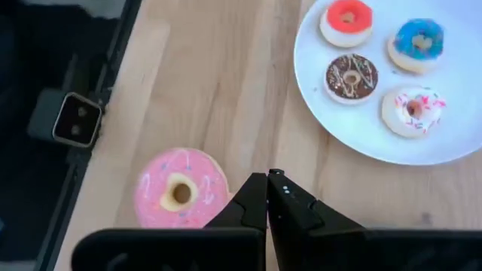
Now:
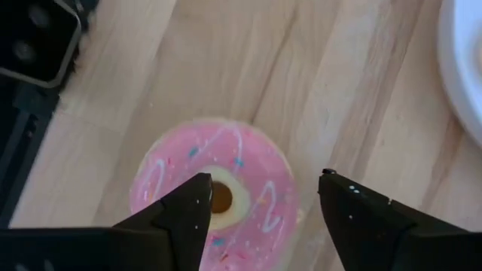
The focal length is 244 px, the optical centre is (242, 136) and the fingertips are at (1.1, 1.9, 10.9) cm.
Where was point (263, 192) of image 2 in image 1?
[203, 182]
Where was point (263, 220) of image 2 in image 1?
[205, 198]
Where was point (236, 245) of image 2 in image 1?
[192, 214]
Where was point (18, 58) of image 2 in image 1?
[72, 132]
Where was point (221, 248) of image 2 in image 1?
[184, 217]
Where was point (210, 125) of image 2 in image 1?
[172, 151]
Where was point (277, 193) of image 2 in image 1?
[210, 182]
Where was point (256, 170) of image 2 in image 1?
[198, 171]
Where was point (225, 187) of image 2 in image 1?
[183, 184]
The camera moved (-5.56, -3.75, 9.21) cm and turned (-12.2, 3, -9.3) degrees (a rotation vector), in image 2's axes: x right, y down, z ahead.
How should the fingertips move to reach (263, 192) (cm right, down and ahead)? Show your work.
In image 1: (203, 182)
Lens distortion: small
Corrected for the turn = (203, 182) rotated by (12.2, -3, 9.3) degrees = (188, 122)
Shift in x = 188 - 263 = -75 px
Pixels from centre = 188 - 242 = -54 px
Depth = (focal length * move right - pixels from centre * move ahead) / shift = (244 * (-5.56) - (-54) * 9.21) / (-75) = (-1356.64 - (-497.34)) / (-75) = -859.3 / (-75) = 11.5 cm
Right of the camera = (x - centre x) * depth / focal length = (263 - 242) * 11.5 / 244 = 1.0 cm
Down from the camera = (y - centre y) * depth / focal length = (192 - 136) * 11.5 / 244 = 2.6 cm
From the fingertips = (right, down, depth) - fingertips = (1.0, 2.6, 11.5) - (1.1, 1.9, 10.9) = (-0.1, 0.7, 0.6) cm
Between the fingers? yes
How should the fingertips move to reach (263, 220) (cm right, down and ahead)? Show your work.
In image 1: (205, 198)
Lens distortion: small
Corrected for the turn = (205, 198) rotated by (12.2, -3, 9.3) degrees = (188, 138)
Shift in y = 138 - 220 = -82 px
Pixels from centre = 138 - 136 = 2 px
Depth = (focal length * move down - pixels from centre * move ahead) / shift = (244 * (-3.75) - 2 * 9.21) / (-82) = (-915 - 18.42) / (-82) = -933.42 / (-82) = 11.4 cm
Right of the camera = (x - centre x) * depth / focal length = (263 - 242) * 11.4 / 244 = 1.0 cm
Down from the camera = (y - centre y) * depth / focal length = (220 - 136) * 11.4 / 244 = 3.9 cm
From the fingertips = (right, down, depth) - fingertips = (1.0, 3.9, 11.4) - (1.1, 1.9, 10.9) = (-0.1, 2.0, 0.5) cm
Between the fingers? no
